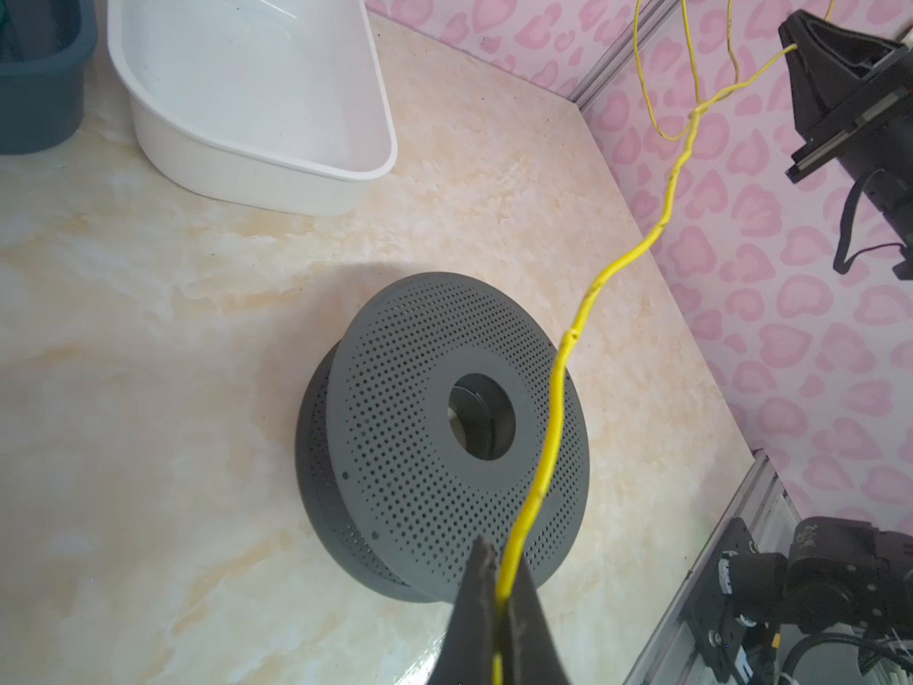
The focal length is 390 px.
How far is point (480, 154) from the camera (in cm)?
50.0
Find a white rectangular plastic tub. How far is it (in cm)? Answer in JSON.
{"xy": [251, 73], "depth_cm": 32.7}
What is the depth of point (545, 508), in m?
0.25
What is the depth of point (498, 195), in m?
0.49
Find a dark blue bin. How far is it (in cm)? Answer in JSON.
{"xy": [43, 112], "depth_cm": 19.5}
